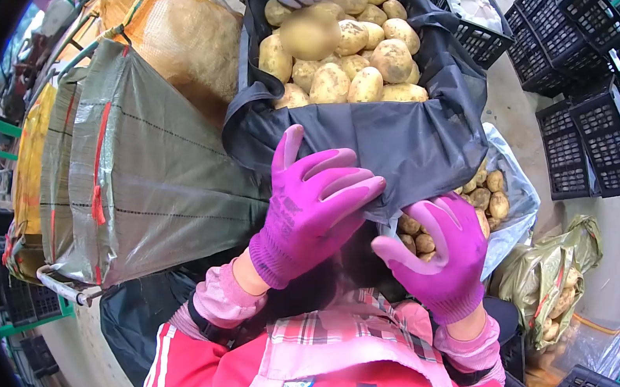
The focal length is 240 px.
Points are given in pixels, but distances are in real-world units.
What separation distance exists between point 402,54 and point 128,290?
991 millimetres

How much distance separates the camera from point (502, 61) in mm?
869

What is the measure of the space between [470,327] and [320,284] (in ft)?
1.10

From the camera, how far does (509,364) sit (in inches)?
20.71

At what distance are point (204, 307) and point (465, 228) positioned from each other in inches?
12.08

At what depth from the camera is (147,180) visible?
27.8 cm

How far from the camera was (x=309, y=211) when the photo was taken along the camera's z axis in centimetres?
20.3

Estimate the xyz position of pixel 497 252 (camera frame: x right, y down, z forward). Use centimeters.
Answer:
(53.3, 16.7, 51.7)

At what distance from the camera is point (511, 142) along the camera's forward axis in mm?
800

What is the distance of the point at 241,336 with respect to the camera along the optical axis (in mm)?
285

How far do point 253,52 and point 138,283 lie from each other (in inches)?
29.77

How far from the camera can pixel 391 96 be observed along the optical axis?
1.144ft

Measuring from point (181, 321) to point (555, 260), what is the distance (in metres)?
0.89

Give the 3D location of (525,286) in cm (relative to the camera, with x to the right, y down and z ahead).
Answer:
(61.7, 26.9, 44.3)

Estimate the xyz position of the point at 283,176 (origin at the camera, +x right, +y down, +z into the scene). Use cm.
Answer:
(-2.6, -1.7, 23.3)

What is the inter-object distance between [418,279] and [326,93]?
0.28 meters

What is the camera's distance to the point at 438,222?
174 mm

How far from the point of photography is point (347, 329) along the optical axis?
0.25 metres
